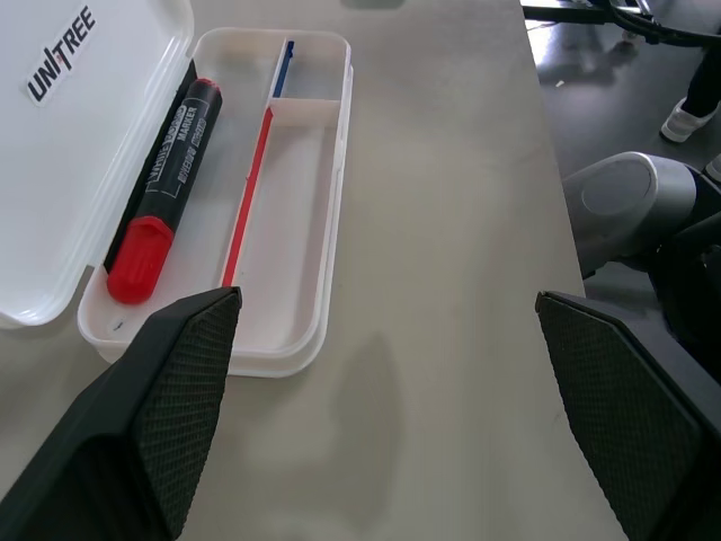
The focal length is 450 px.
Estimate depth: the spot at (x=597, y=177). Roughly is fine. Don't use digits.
Thirty-eight centimetres.
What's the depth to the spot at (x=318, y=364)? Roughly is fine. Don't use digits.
Sixteen centimetres.
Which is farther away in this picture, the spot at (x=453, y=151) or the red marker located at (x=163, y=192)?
The spot at (x=453, y=151).
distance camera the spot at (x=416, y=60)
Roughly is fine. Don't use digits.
Twenty-five centimetres.
